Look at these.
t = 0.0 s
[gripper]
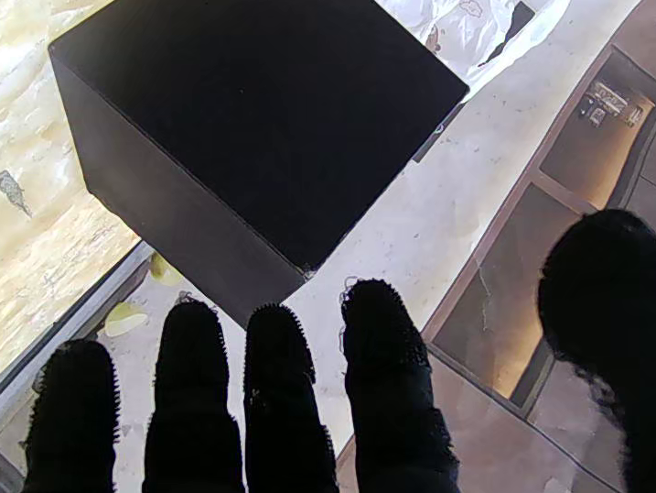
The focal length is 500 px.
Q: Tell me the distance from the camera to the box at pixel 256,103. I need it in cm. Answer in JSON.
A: {"estimate_cm": 22.6}
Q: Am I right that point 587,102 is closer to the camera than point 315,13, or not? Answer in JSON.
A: {"estimate": false}
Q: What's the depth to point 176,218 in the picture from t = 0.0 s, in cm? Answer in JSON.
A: {"estimate_cm": 26.0}
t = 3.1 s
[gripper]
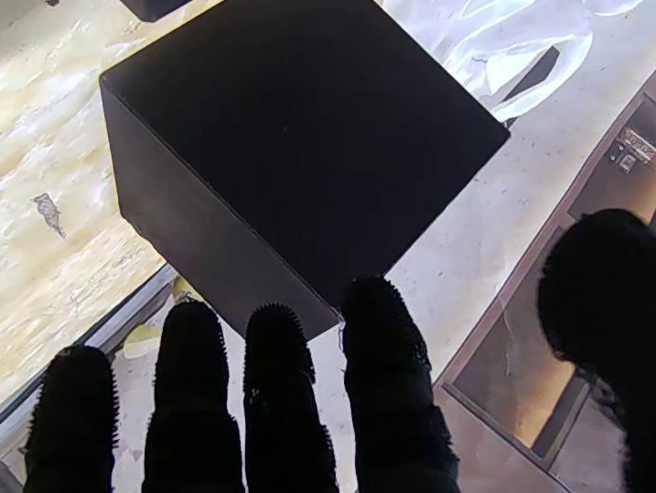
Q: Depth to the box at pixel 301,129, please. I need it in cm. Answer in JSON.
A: {"estimate_cm": 22.8}
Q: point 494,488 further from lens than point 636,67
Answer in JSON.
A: {"estimate": false}
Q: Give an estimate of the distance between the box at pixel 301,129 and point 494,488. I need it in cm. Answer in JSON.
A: {"estimate_cm": 47.1}
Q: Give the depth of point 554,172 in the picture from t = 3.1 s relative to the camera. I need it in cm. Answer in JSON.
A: {"estimate_cm": 78.7}
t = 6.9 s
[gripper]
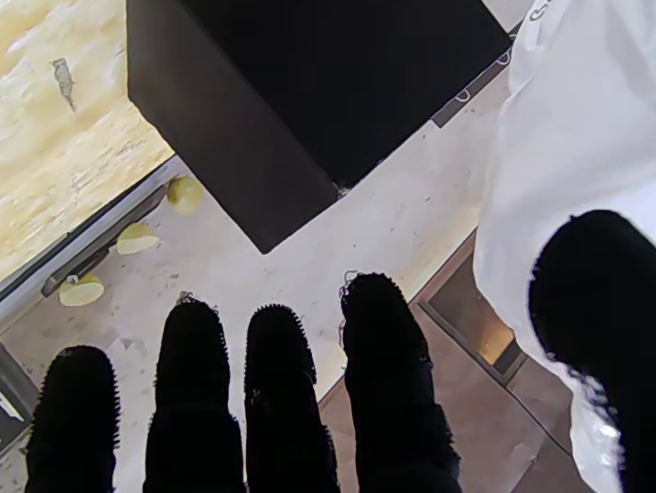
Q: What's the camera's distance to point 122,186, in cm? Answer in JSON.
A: {"estimate_cm": 51.2}
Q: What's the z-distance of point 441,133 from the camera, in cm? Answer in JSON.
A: {"estimate_cm": 71.3}
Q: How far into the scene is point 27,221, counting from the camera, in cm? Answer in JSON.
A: {"estimate_cm": 40.5}
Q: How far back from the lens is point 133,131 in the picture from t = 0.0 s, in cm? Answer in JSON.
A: {"estimate_cm": 21.2}
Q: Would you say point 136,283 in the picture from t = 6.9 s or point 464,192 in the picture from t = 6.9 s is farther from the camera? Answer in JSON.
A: {"estimate": "point 464,192 in the picture from t = 6.9 s"}
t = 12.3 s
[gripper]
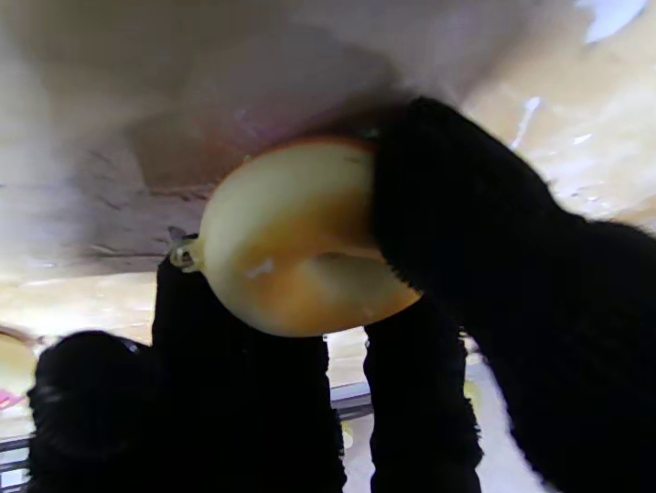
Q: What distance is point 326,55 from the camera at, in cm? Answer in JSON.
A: {"estimate_cm": 6.8}
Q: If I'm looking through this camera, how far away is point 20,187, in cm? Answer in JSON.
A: {"estimate_cm": 8.3}
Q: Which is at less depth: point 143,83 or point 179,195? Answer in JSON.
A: {"estimate": "point 143,83"}
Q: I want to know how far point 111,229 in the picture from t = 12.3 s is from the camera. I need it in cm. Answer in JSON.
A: {"estimate_cm": 10.2}
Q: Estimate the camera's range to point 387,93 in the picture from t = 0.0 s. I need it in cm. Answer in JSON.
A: {"estimate_cm": 25.0}
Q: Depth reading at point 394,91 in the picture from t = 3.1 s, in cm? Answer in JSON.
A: {"estimate_cm": 25.1}
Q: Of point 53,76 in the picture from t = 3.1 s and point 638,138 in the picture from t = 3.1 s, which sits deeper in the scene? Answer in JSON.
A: {"estimate": "point 638,138 in the picture from t = 3.1 s"}
